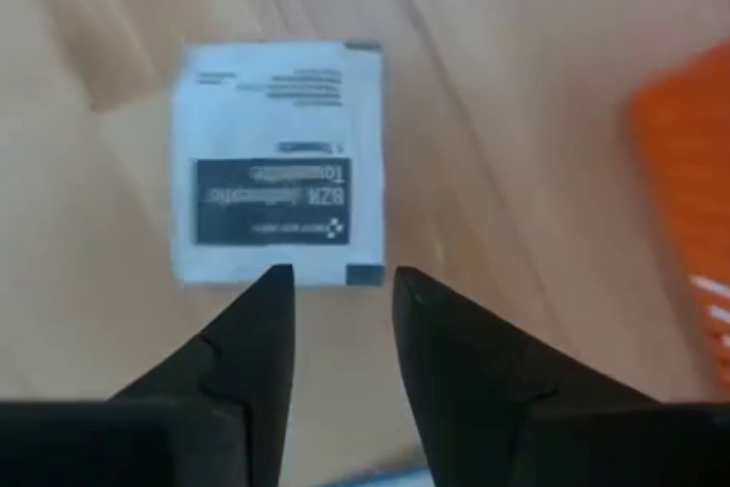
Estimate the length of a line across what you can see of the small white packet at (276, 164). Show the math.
Physical span ≈ 4.9 cm
Edges: (171, 164), (382, 164)
Apparent span = 382 - 171 = 211 px
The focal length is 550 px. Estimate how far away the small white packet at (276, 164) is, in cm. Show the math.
Distance from the camera = focal length × physical span / apparent span = 550 × 4.9 / 211 = 12.8 cm
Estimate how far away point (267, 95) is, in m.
0.127
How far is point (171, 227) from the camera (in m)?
0.127
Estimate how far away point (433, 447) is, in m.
0.084
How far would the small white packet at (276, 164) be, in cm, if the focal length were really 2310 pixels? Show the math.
Distance from the camera = focal length × physical span / apparent span = 2310 × 4.9 / 211 = 53.6 cm
